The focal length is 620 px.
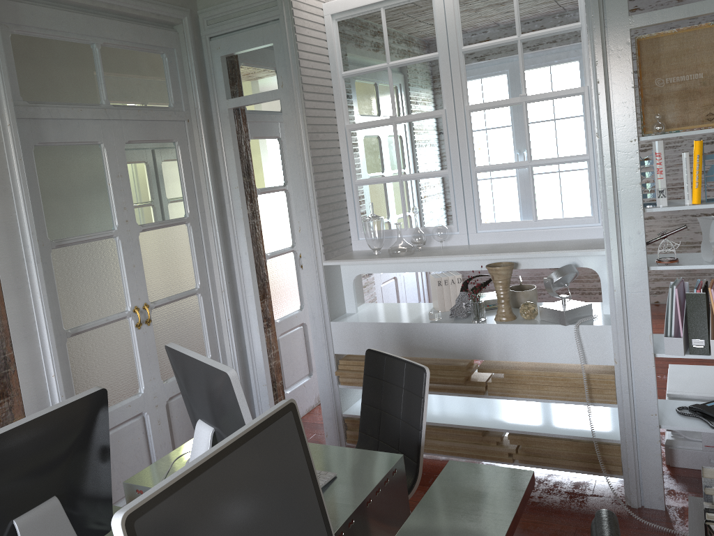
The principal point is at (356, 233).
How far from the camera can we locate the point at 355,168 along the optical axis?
3683 mm

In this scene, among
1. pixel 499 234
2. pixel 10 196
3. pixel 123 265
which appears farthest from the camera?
pixel 499 234

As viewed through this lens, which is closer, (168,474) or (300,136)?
(168,474)

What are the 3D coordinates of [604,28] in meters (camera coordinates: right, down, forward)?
(1.06, -0.87, 2.63)

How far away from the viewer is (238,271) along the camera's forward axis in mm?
3732

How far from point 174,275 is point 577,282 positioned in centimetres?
455

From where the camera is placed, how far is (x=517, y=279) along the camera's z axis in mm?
6796

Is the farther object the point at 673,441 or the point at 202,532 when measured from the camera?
the point at 673,441

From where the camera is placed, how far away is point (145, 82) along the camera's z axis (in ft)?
10.9

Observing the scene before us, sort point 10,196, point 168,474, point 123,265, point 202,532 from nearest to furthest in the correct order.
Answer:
point 202,532, point 168,474, point 10,196, point 123,265

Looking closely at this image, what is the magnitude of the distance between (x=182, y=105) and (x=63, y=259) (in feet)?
3.79

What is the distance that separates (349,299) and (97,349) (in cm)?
139

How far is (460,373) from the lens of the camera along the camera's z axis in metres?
3.18

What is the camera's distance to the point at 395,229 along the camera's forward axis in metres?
3.60

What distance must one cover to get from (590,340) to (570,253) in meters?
0.41

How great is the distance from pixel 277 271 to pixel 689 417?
8.47 feet

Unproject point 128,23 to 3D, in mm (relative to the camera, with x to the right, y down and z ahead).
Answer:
(-1183, -1087, 3199)

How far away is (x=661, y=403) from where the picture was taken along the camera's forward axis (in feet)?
9.89

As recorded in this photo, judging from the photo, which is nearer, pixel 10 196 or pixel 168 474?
pixel 168 474

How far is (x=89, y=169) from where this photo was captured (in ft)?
9.75

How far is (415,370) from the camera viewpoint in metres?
2.38

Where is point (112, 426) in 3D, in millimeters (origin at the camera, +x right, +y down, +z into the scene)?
(-1181, 933, 2984)

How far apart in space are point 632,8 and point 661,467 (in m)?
4.63
